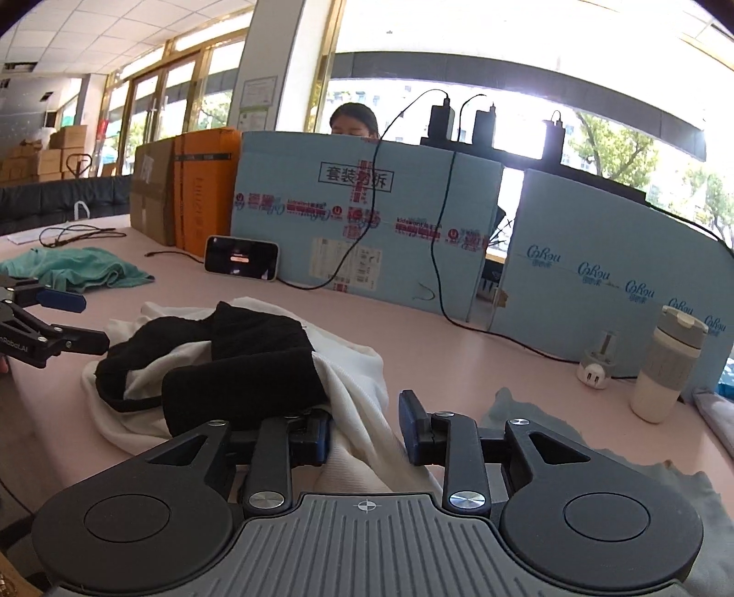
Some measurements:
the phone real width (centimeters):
7.1
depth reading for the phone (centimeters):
60.3
